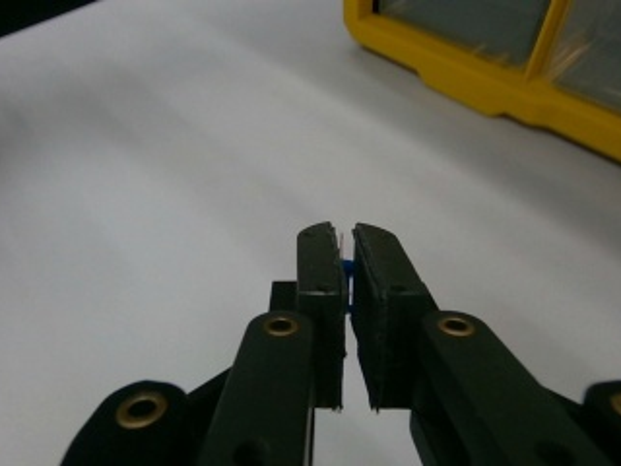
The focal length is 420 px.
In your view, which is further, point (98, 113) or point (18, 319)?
point (98, 113)

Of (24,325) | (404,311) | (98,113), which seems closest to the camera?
(404,311)

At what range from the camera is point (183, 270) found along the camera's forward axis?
0.667 feet

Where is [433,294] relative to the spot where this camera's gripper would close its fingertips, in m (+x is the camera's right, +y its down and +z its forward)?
(0.046, 0.020, 0.072)

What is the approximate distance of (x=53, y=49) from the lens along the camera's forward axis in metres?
0.35

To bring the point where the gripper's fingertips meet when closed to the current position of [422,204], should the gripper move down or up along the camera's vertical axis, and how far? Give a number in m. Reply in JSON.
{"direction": "up", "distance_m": 0.021}

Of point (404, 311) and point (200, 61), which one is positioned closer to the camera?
point (404, 311)

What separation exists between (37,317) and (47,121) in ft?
0.52

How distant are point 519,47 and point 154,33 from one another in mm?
283

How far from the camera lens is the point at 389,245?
0.10m

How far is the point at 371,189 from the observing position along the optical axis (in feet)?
0.74

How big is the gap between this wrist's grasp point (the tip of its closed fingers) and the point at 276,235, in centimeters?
10.2

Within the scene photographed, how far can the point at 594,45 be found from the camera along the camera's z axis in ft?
0.66

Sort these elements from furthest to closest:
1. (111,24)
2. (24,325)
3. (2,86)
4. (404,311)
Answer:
1. (111,24)
2. (2,86)
3. (24,325)
4. (404,311)

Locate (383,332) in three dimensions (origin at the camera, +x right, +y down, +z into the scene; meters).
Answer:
(0.013, 0.018, 0.077)

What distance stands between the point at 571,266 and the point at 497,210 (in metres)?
0.04

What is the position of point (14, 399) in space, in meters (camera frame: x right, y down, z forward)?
(-0.121, 0.068, 0.171)

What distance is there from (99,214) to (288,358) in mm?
204

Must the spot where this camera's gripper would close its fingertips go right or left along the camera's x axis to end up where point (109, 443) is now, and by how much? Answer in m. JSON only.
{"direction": "left", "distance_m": 0.032}

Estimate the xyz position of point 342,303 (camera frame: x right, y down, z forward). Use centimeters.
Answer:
(0.6, 1.3, 7.8)

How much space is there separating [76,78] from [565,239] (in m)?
0.34

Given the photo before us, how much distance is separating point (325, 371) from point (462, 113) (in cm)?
22.2

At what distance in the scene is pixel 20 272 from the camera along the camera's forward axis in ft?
0.69

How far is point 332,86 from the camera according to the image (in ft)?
0.94

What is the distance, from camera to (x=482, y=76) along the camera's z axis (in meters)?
0.24

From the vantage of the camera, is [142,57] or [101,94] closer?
[101,94]

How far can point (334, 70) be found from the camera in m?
0.30
